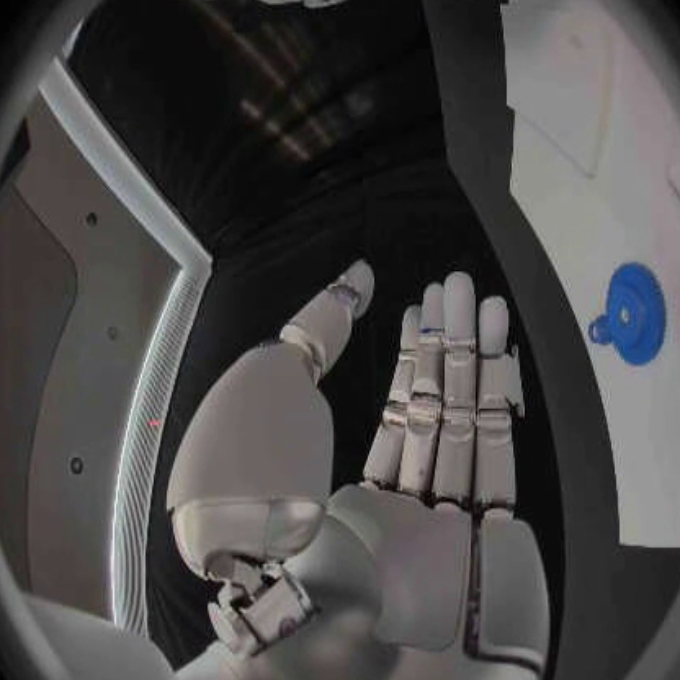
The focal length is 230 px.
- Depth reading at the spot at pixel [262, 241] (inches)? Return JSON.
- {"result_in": 55.1}
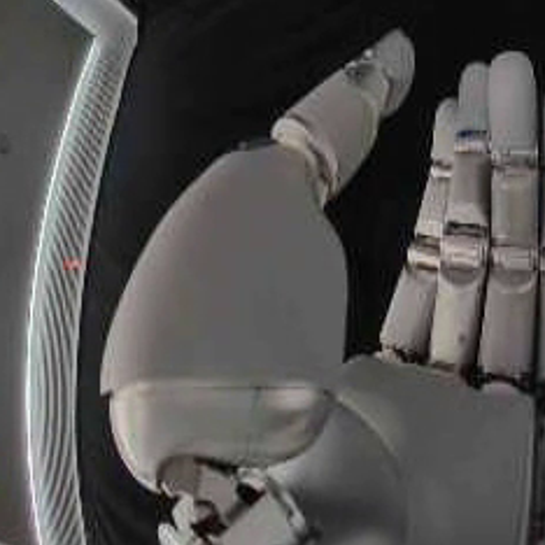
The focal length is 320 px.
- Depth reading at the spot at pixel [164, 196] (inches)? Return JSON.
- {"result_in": 46.2}
